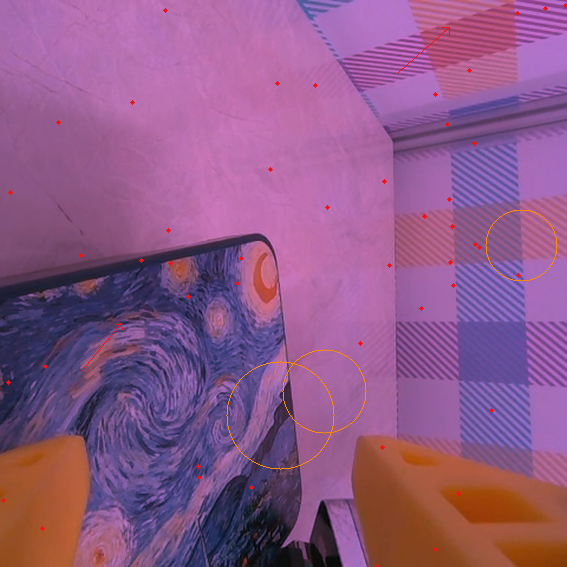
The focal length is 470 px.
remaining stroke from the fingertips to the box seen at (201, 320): 2.3 inches
